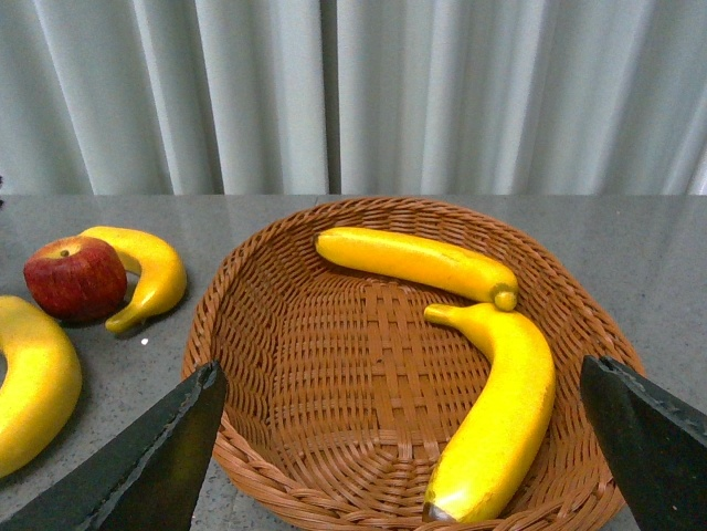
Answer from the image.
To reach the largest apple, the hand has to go left.
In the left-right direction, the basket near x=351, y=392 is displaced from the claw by 1.0 centimetres left.
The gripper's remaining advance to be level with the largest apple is 21.7 centimetres.
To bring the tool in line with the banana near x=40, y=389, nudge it left.
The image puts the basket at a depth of 29.2 centimetres.
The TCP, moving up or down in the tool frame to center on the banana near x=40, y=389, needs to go 12.5 centimetres down.
